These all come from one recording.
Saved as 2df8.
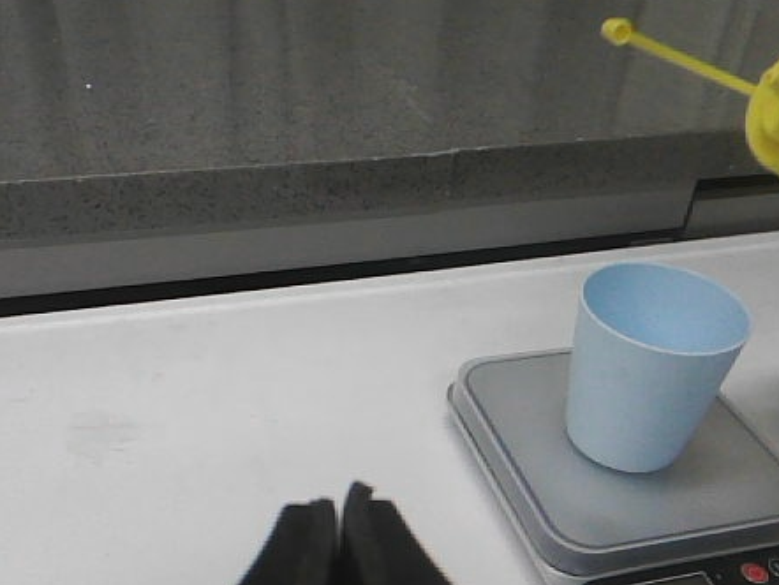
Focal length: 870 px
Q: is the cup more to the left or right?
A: right
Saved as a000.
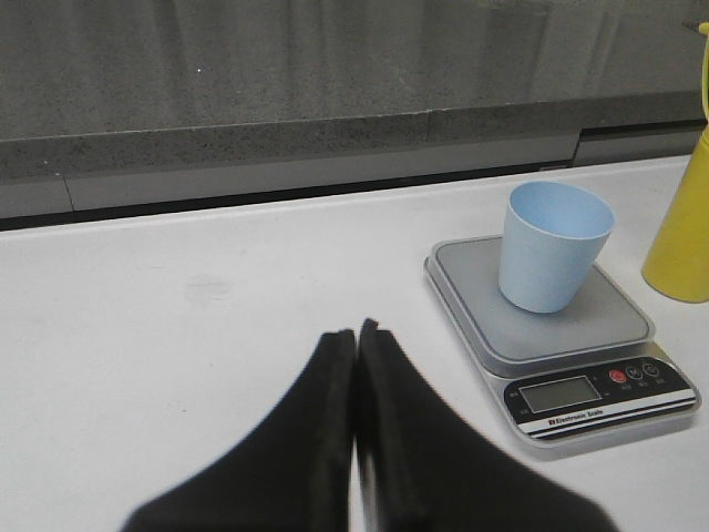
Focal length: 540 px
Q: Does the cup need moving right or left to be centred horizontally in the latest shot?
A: left
